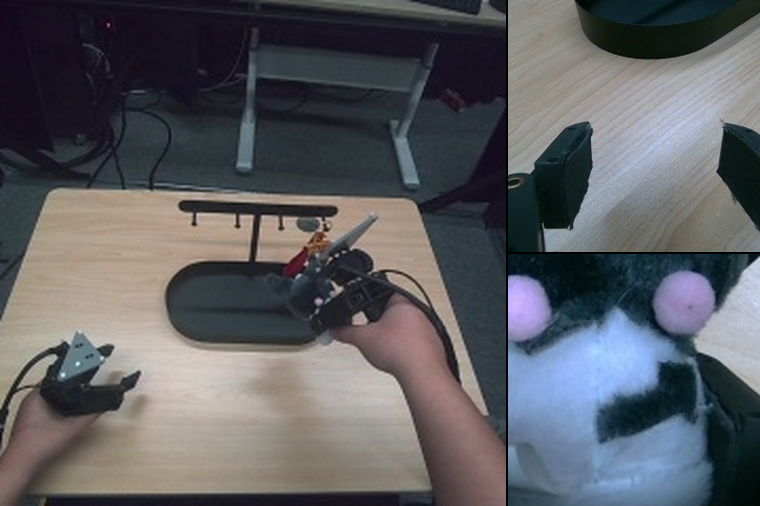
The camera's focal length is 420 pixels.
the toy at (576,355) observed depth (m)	0.064
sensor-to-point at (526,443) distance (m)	0.064
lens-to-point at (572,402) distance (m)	0.063
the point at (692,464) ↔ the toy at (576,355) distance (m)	0.029
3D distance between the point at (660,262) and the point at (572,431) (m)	0.029
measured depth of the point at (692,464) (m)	0.077
